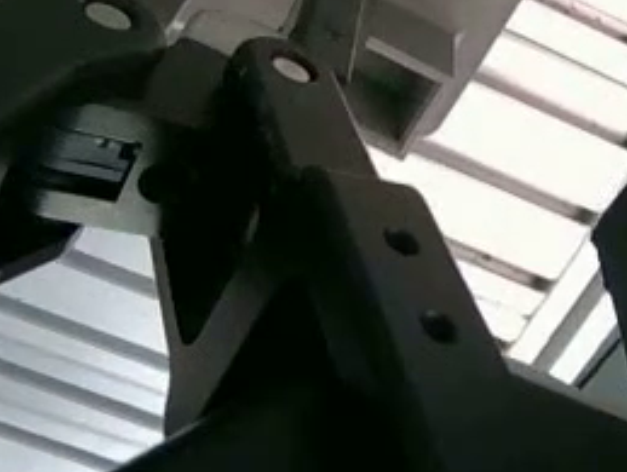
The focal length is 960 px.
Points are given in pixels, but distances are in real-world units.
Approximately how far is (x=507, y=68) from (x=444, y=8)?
0.125ft

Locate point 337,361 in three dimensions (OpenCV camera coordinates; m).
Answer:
(0.002, 0.011, 0.084)

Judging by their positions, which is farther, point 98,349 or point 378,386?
point 98,349

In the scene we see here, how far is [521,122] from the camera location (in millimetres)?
377

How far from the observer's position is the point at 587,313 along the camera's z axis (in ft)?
1.401

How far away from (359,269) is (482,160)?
1.030ft

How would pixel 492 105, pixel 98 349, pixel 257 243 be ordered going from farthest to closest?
pixel 98 349 → pixel 492 105 → pixel 257 243

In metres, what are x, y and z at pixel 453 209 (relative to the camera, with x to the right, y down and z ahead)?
(0.060, -0.011, 0.404)

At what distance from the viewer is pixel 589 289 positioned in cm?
42.1

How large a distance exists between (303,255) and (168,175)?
0.090 ft

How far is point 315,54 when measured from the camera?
13.2 centimetres

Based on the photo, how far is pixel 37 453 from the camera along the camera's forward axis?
51.8cm

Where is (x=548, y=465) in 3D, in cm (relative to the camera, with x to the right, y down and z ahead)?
(1.8, 1.7, 7.3)

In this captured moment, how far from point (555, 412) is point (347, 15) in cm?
7.5

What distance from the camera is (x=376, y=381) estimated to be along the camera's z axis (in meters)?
0.077

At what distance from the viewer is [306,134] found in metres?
0.106

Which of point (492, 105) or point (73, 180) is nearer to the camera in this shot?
point (73, 180)

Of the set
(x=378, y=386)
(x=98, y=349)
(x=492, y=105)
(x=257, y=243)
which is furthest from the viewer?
(x=98, y=349)

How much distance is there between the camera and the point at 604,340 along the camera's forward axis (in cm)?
43.6

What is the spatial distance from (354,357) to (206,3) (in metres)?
0.297

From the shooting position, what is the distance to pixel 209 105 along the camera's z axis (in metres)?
0.115

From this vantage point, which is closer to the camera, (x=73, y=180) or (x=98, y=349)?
(x=73, y=180)

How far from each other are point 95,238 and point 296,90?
0.337 m
